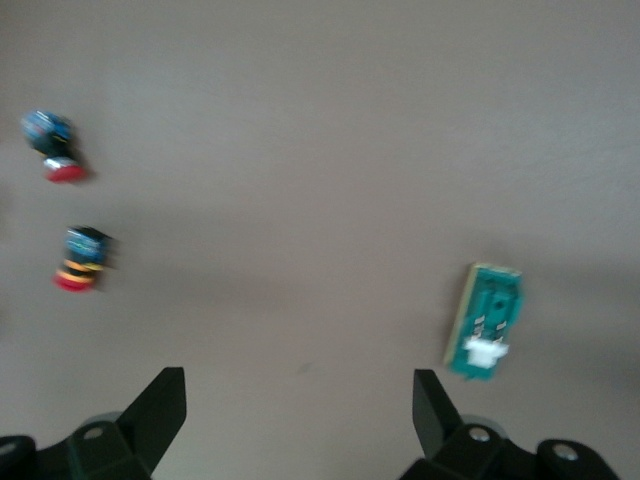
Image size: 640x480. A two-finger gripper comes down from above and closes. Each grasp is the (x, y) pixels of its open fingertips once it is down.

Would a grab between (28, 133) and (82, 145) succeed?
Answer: Yes

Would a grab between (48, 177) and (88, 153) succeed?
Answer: Yes

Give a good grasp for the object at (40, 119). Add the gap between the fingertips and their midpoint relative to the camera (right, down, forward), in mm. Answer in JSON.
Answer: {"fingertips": [[32, 159], [86, 139]], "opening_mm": 78, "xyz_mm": [-316, -113, 460]}

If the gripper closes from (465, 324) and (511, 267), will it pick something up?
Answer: No

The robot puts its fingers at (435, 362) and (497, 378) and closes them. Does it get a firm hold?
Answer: No

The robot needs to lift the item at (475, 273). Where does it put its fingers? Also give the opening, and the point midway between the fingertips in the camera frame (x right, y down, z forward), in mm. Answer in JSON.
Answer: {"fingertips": [[446, 295], [516, 339]], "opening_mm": 89, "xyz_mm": [170, 78, 414]}

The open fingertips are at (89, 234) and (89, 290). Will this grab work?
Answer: No

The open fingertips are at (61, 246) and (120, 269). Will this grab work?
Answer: Yes

